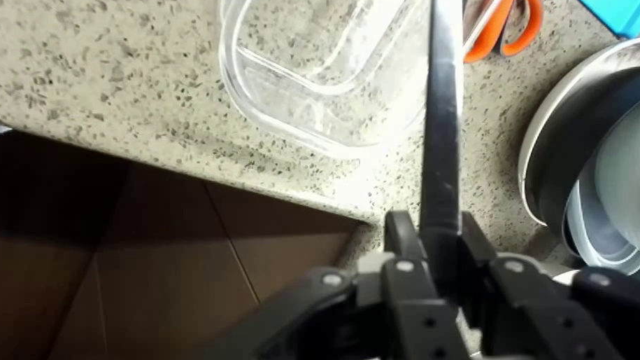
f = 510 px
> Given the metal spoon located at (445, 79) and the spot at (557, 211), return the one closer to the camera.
The metal spoon located at (445, 79).
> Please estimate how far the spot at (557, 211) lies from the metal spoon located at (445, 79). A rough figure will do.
Approx. 26 cm.
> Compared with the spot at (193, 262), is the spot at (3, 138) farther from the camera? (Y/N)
Y.
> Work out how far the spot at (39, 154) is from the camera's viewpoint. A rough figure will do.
Approx. 111 cm.
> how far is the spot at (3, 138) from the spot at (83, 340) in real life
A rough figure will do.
Approx. 45 cm.
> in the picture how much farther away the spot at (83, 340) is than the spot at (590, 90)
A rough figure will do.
Approx. 72 cm.
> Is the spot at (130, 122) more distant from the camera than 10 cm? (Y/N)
Y.
